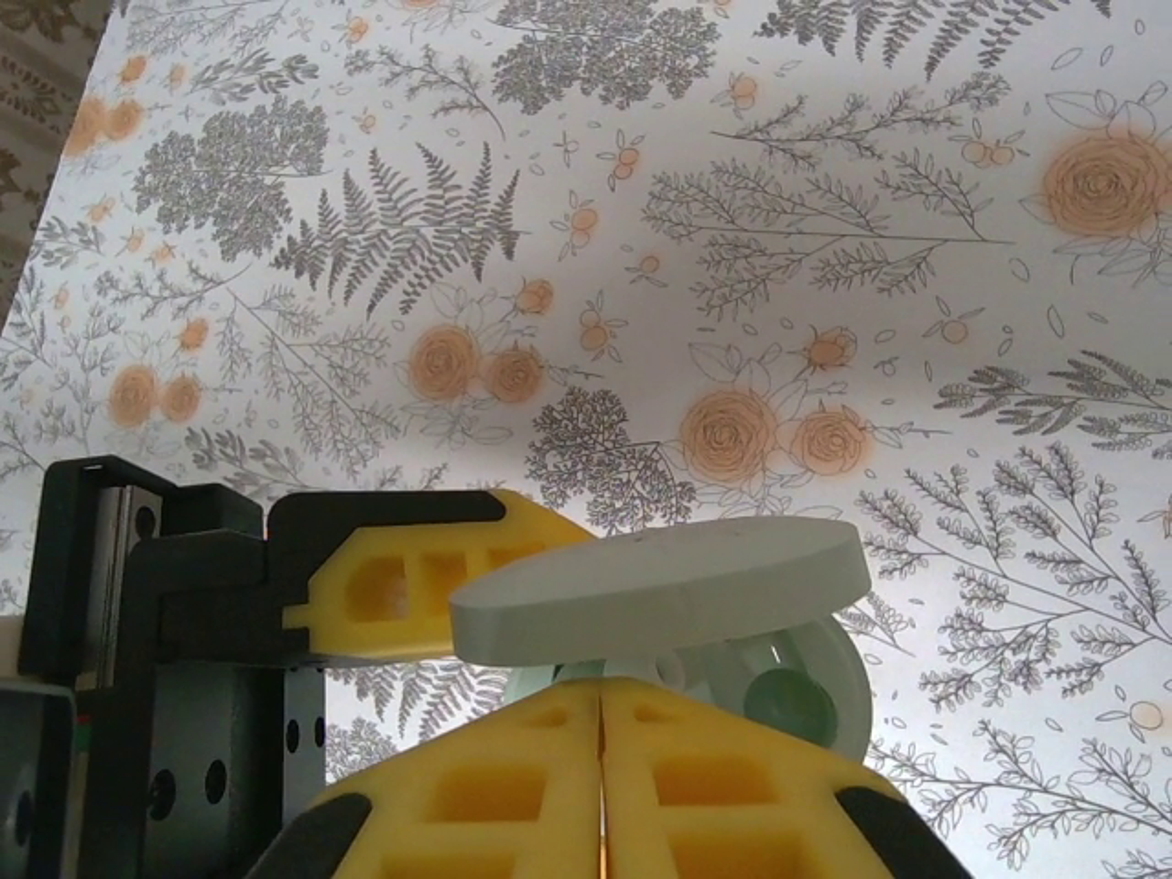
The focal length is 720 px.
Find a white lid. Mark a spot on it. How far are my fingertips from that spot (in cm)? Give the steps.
Where the fingertips would meet: at (600, 711), depth ≈ 9.3 cm
White lid: at (652, 590), depth ≈ 8.6 cm
Forward = object depth − fingertip depth = 8.6 − 9.3 = -0.7 cm
Right of the fingertips ≈ 0.6 cm
Down from the fingertips ≈ -1.7 cm
Total distance = √(forward² + right² + down²) = √((-0.7)² + 0.6² + (-1.7)²) = 1.9 cm
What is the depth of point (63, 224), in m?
0.486
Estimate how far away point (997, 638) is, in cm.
25.7
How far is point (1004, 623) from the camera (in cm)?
25.7
